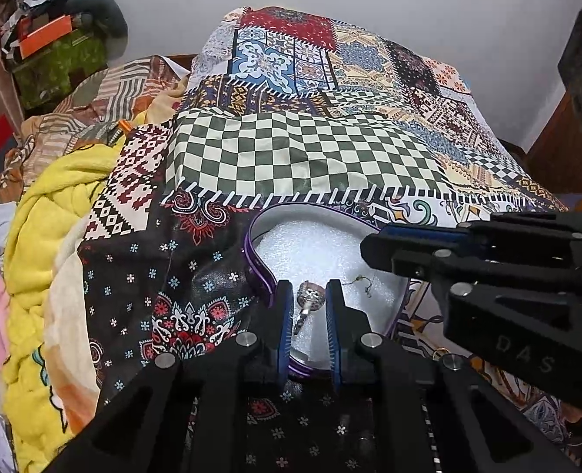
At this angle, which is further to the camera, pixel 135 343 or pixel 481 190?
pixel 481 190

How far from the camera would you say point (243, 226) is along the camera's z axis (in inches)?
7.35

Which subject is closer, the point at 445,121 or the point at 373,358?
the point at 373,358

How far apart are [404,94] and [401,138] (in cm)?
35.4

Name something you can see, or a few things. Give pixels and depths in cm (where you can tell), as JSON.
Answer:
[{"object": "round box", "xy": [256, 261], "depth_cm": 13.6}, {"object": "yellow blanket", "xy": [46, 220]}, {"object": "earring", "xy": [362, 278], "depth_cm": 15.0}, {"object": "silver ring", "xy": [310, 299]}]

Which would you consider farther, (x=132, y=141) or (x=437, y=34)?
(x=437, y=34)

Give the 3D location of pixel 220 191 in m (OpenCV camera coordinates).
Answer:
(-0.053, -0.033, 0.193)

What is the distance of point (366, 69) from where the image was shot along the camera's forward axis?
50.0 centimetres

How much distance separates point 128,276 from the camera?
0.155 metres

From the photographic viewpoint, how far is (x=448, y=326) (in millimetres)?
69

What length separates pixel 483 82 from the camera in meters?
1.187

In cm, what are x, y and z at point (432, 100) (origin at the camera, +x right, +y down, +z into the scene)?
(33.8, -32.8, 51.9)

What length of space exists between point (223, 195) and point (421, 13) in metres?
1.522

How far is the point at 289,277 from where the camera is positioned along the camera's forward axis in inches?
5.75

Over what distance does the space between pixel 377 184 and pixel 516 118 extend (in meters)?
2.214

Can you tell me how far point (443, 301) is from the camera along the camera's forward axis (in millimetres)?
76

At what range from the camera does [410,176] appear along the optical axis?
209 millimetres

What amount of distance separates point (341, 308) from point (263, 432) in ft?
0.259
